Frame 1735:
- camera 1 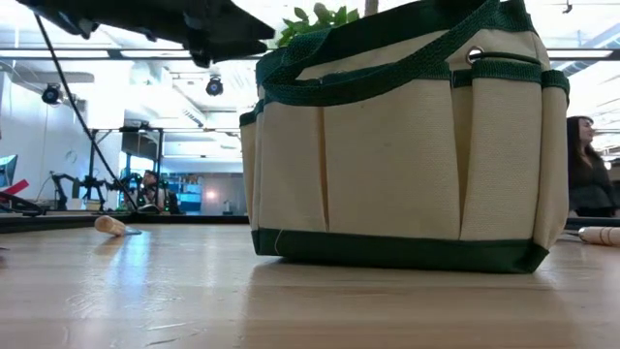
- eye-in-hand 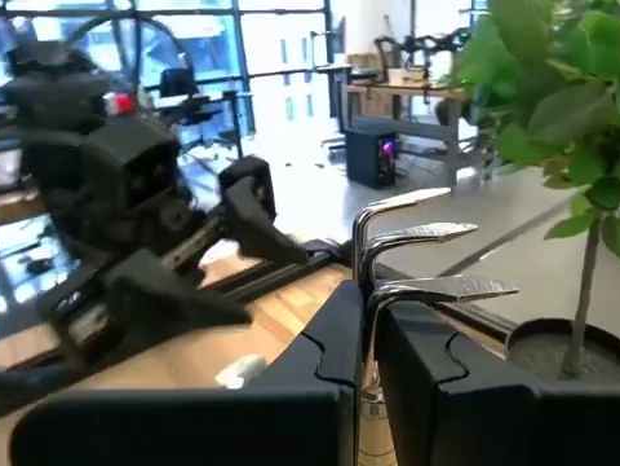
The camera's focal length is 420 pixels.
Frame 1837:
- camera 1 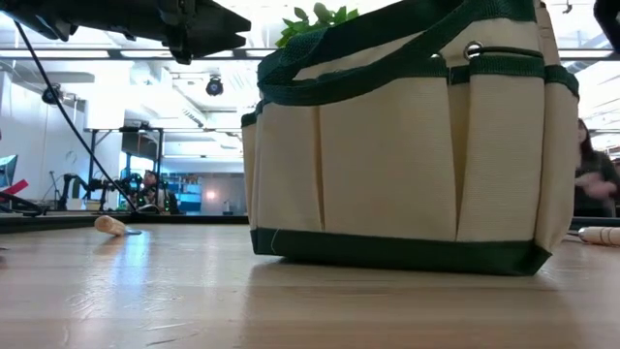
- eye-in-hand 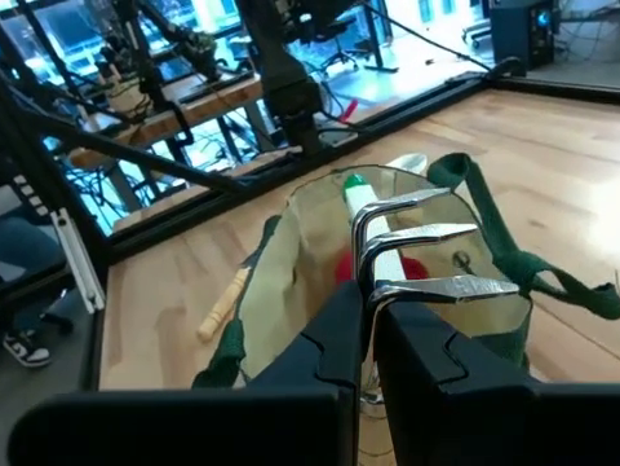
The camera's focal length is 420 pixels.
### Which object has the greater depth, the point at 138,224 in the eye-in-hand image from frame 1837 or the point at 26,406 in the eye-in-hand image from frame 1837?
the point at 26,406 in the eye-in-hand image from frame 1837

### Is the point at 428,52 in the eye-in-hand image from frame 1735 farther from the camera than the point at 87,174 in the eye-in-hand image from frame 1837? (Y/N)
Y

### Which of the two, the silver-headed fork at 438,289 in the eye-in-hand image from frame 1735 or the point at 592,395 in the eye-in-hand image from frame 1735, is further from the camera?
the silver-headed fork at 438,289 in the eye-in-hand image from frame 1735

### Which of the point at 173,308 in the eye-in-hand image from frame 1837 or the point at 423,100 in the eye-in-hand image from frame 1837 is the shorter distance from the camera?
the point at 173,308 in the eye-in-hand image from frame 1837

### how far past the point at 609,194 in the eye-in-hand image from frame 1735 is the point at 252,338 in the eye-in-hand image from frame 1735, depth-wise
0.38 m

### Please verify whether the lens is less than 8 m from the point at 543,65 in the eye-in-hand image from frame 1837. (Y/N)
Y

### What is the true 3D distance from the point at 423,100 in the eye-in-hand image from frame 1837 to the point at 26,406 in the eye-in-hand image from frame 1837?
1.91 m

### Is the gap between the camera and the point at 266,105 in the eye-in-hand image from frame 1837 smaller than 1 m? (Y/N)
Y

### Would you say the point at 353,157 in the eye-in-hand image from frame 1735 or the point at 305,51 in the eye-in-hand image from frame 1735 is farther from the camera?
the point at 305,51 in the eye-in-hand image from frame 1735

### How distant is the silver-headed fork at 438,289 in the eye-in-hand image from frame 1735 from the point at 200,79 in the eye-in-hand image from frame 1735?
5.19 m

